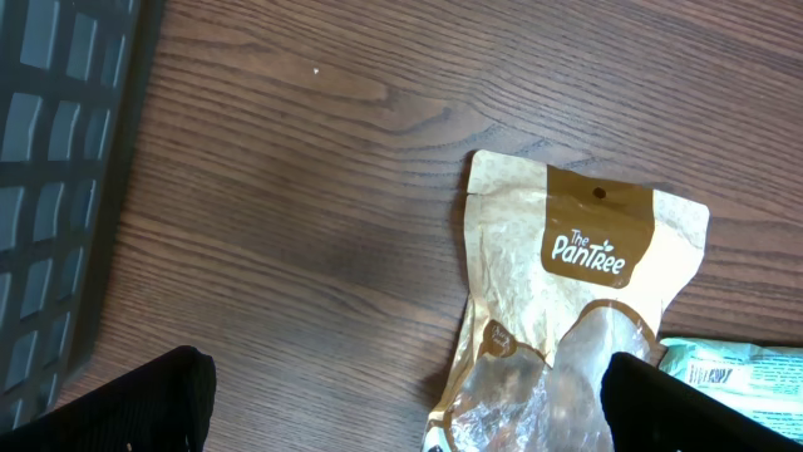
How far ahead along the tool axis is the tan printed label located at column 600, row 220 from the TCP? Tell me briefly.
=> Around 13.7 cm forward.
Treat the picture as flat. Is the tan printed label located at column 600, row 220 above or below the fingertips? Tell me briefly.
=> In the picture, the tan printed label located at column 600, row 220 is above the fingertips.
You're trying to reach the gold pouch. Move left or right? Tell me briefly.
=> Right, judging by the image.
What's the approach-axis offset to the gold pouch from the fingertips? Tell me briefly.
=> The gold pouch: 13.0 cm.
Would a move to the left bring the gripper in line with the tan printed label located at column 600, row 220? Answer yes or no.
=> no
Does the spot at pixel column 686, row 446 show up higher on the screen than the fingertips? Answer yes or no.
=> No.
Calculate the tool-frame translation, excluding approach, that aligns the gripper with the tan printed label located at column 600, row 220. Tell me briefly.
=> It's 11.1 cm right and 2.5 cm down.
